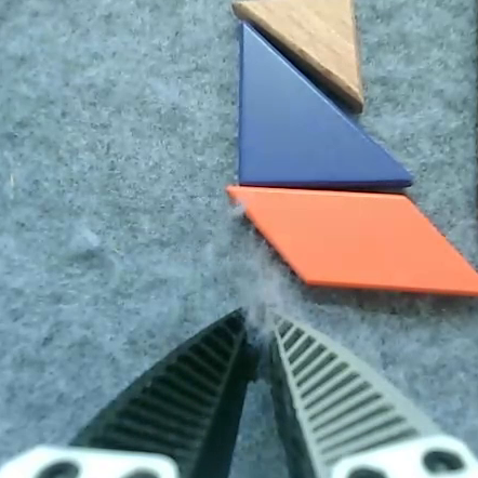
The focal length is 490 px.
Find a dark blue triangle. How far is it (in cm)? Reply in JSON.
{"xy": [290, 128], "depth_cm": 13.1}
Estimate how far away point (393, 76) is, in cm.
14.0
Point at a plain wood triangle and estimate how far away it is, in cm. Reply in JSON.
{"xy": [311, 31], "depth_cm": 13.3}
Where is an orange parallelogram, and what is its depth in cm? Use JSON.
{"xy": [360, 241], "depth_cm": 12.5}
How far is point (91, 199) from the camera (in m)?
0.140
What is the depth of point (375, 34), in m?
0.142
